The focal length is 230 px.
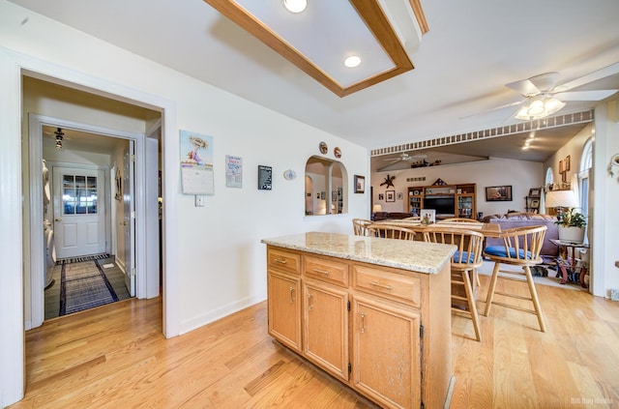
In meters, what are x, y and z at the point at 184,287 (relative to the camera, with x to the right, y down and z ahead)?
(-1.13, 0.75, 2.08)

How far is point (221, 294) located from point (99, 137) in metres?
3.49

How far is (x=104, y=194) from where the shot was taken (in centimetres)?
528

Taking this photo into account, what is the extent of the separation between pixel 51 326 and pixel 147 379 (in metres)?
1.48

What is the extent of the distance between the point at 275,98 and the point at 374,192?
29.2ft

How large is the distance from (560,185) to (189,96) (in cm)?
695

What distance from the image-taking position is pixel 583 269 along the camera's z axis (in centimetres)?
298

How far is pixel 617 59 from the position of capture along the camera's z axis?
1.89 metres

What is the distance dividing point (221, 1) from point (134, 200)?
259 cm

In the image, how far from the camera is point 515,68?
6.48ft

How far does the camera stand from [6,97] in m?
1.32

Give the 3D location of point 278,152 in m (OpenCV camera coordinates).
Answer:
(-0.40, -0.67, 2.94)

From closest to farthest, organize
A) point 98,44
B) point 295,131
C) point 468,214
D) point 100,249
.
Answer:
1. point 98,44
2. point 295,131
3. point 100,249
4. point 468,214

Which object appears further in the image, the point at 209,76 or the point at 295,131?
the point at 295,131

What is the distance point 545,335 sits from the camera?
1.95 metres

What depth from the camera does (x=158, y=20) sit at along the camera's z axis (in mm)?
1466

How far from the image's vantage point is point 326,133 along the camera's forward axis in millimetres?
3746

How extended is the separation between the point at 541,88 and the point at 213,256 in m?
3.41

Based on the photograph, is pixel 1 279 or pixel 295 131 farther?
pixel 295 131

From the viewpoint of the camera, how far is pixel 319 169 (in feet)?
26.6

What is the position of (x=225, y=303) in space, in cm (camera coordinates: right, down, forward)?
(-87, 102, 239)

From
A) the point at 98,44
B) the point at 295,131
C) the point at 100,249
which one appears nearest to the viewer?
the point at 98,44
